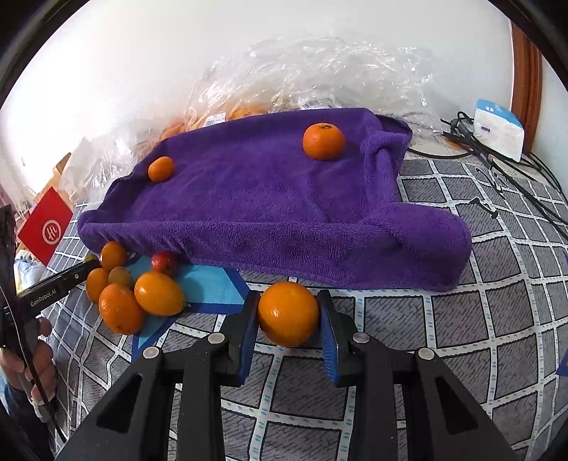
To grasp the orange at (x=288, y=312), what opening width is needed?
about 2.9 cm
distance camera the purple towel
about 19.3 cm
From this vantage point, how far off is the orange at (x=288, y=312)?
about 9.2 cm
